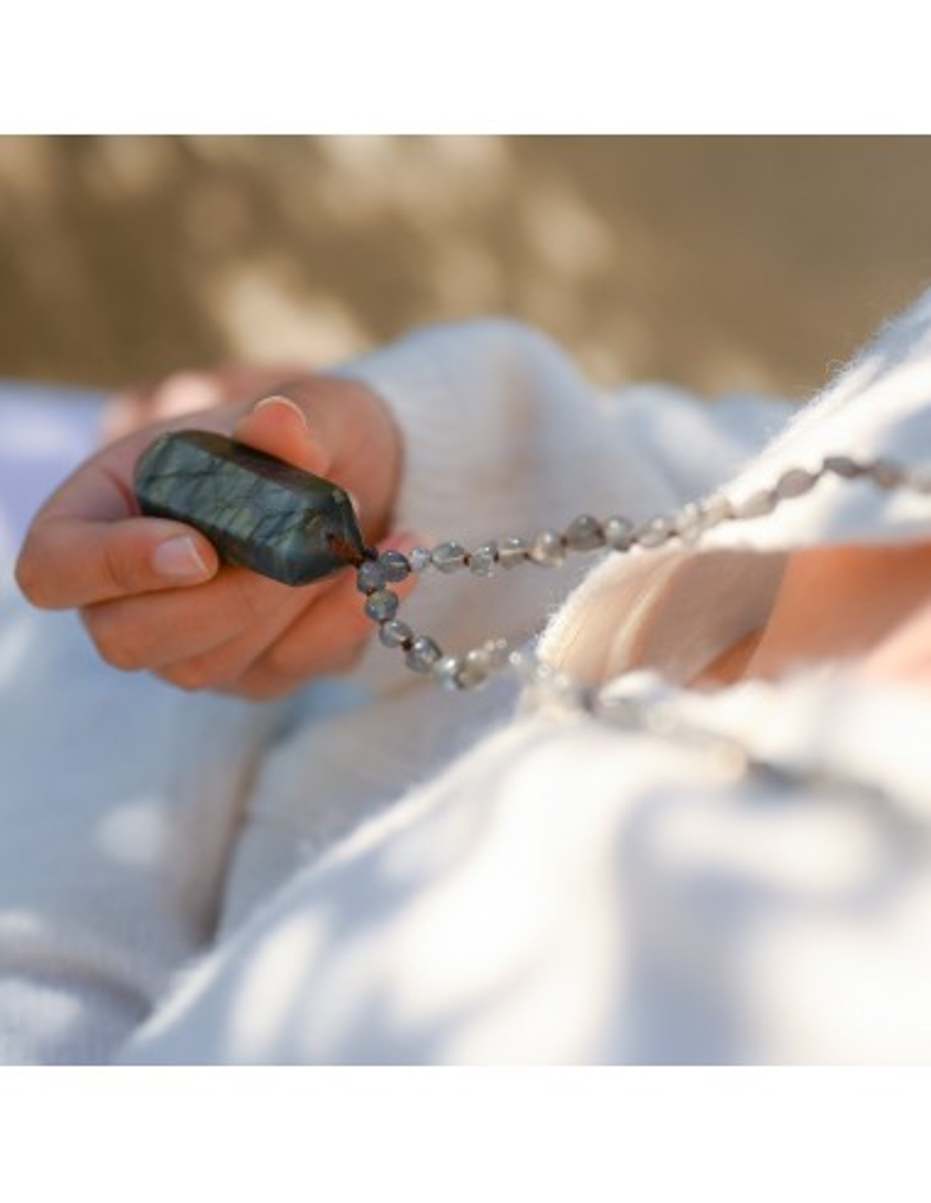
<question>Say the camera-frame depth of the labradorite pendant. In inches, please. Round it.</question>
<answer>approximately 21 in</answer>
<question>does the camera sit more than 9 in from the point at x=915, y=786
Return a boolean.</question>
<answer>true</answer>
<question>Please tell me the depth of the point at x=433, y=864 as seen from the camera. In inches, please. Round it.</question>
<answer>approximately 18 in</answer>
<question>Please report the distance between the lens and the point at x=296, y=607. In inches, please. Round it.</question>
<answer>approximately 24 in</answer>
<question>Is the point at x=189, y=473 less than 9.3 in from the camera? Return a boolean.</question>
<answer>false</answer>
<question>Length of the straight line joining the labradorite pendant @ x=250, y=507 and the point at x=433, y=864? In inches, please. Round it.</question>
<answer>approximately 5 in</answer>
